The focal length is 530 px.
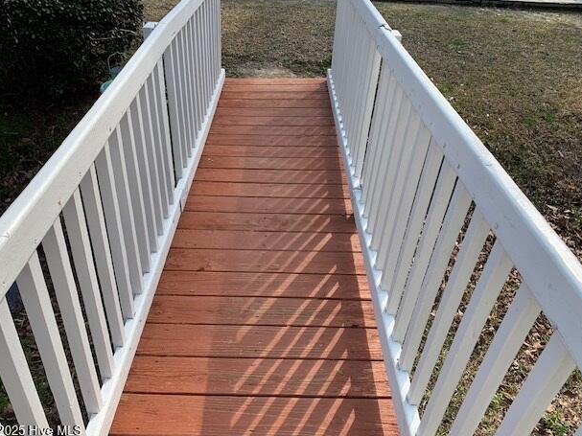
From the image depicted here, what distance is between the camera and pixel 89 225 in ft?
4.85

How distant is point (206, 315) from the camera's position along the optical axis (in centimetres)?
217

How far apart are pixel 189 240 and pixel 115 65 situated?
234cm

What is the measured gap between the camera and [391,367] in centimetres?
179

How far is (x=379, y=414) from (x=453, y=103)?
3.39 meters

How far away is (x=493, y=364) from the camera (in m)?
1.07

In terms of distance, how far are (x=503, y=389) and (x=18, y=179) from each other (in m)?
3.65

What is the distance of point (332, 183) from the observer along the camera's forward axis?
313cm

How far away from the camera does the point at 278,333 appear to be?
211 cm

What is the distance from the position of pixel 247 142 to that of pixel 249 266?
4.31 ft

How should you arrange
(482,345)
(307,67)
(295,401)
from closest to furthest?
1. (295,401)
2. (482,345)
3. (307,67)

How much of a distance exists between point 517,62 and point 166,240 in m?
4.58

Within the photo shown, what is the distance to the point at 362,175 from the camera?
268 cm

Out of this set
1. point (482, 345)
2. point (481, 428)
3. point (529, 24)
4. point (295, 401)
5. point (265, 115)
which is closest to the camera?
point (295, 401)

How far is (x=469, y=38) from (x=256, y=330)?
17.0ft

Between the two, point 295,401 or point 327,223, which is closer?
point 295,401

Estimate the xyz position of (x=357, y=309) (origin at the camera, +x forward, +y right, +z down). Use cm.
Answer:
(225, 28, 39)

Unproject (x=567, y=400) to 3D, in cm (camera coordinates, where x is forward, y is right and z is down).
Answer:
(239, 124, 82)

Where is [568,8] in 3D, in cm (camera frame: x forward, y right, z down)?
(743, 385, -292)

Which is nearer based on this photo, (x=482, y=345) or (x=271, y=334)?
(x=271, y=334)

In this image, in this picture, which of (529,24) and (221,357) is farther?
(529,24)

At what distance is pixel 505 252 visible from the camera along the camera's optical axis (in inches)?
40.9

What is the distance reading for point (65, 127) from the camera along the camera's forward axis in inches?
167
